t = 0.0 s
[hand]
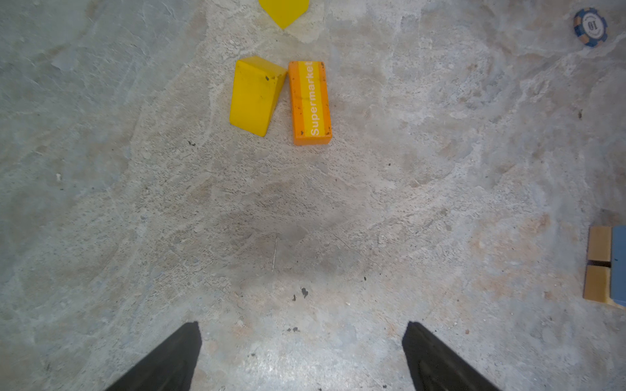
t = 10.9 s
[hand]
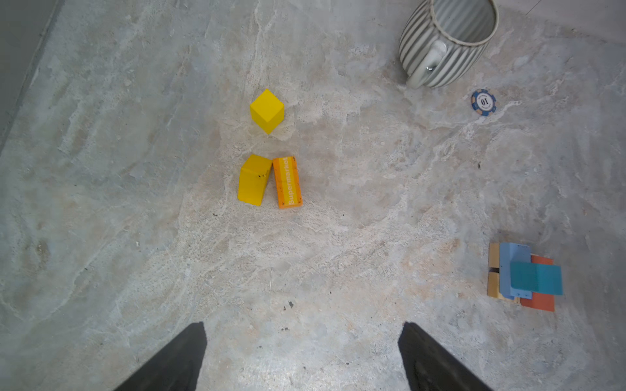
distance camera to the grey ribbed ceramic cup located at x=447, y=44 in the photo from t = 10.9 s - 0.252 metres.
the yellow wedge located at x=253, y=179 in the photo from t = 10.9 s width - 0.032 metres.
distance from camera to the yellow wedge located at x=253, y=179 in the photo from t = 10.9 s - 0.252 metres.
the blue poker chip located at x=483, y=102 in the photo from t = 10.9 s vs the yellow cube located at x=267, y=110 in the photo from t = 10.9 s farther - The blue poker chip.
